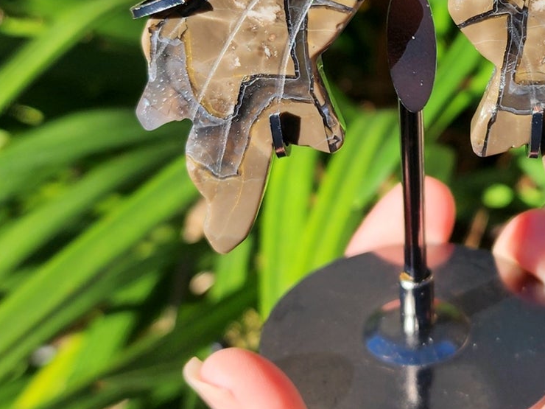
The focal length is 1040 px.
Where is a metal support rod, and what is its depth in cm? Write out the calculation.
Location: (414, 232)
Opposite edges: (401, 102), (418, 343)
Size in pixels = √((418 - 401)² + (343 - 102)²) = 242 px
Actual size ≈ 5.3 cm
Depth = focal length · actual size / size in pixels = 1040 · 5.3 / 242 = 22.8 cm
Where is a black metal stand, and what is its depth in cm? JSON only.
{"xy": [435, 312], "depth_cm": 24.7}
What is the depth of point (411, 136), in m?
0.22
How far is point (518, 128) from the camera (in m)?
0.21
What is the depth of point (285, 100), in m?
0.20
